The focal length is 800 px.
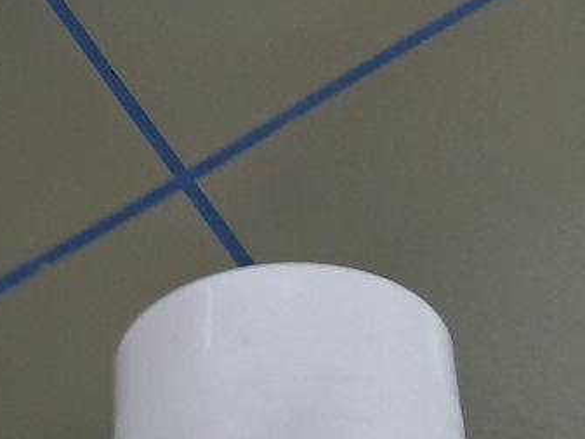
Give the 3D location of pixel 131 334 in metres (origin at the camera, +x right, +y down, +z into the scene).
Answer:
(-0.028, 0.020, 0.136)

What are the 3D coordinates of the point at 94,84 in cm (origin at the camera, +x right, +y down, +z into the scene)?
(-13.2, -9.1, 52.7)

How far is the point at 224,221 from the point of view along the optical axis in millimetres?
506

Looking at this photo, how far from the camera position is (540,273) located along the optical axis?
1.734 feet

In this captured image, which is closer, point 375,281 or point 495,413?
point 375,281

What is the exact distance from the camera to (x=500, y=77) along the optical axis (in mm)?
581

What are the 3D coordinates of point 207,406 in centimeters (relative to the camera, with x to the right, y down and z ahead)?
(-1.2, 2.6, 11.3)

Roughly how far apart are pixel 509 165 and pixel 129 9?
28.3cm

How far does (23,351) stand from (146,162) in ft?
0.463

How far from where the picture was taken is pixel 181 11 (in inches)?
22.04

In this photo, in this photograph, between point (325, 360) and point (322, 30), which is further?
point (322, 30)

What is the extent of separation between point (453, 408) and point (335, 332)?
0.085ft

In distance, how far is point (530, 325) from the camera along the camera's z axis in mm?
514

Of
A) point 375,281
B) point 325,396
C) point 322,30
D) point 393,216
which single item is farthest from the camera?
point 322,30

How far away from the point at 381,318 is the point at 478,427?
1.265ft

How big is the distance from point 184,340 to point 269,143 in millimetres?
416

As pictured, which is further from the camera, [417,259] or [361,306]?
[417,259]

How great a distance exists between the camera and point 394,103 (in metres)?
0.559

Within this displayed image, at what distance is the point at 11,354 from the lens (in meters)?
0.453

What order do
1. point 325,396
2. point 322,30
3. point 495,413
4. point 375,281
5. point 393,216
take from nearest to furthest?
1. point 325,396
2. point 375,281
3. point 495,413
4. point 393,216
5. point 322,30

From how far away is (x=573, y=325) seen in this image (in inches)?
20.42

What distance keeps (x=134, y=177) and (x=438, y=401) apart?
407mm

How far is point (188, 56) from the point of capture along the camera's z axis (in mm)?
547
